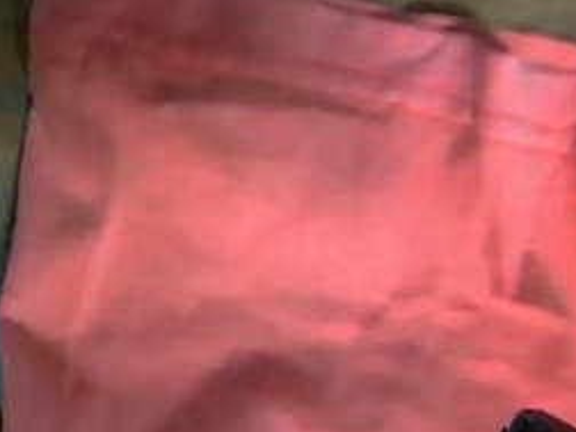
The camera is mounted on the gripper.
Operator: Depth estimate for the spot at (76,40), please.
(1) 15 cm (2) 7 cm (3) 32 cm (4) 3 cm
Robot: (1)
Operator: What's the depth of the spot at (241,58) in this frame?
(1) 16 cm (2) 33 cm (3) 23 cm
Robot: (1)
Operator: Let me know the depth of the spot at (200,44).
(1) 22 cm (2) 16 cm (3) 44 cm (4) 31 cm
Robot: (2)
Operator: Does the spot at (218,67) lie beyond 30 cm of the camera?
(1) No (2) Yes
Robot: (1)
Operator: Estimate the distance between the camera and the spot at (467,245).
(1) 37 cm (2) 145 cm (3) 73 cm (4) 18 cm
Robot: (4)
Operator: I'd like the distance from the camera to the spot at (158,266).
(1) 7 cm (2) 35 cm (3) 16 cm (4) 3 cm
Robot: (3)
